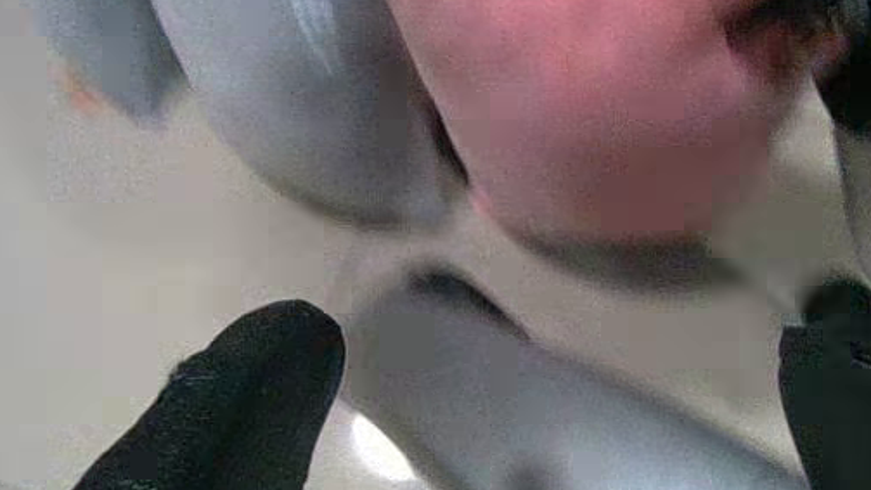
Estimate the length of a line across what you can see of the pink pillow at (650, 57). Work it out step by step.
Actual span ≈ 20.9 cm
Edges: (412, 57), (790, 57)
Apparent span = 790 - 412 = 378 px
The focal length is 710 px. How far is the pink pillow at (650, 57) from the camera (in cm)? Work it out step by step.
Distance = focal length * actual span / apparent span = 710 * 20.9 / 378 = 39.3 cm
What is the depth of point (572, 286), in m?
0.662
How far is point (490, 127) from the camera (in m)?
0.443
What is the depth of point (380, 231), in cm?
69.1
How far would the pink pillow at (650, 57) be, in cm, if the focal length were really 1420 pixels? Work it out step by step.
Distance = focal length * actual span / apparent span = 1420 * 20.9 / 378 = 78.5 cm
